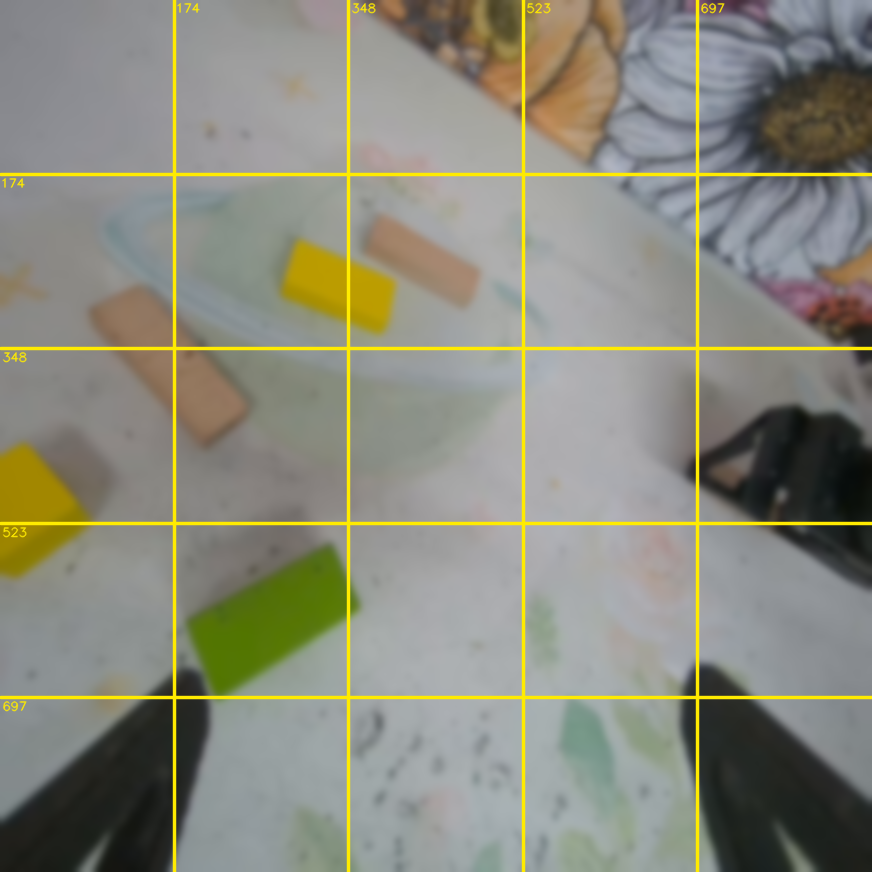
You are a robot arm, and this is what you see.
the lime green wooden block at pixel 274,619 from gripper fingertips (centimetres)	12.1
